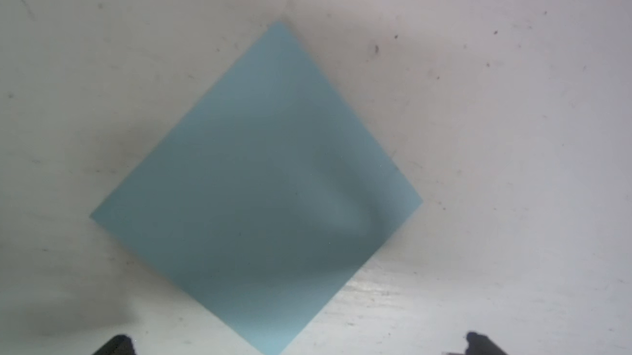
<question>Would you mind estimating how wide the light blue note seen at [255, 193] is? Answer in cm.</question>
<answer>8.0 cm</answer>
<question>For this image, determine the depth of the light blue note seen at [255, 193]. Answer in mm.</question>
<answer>108 mm</answer>
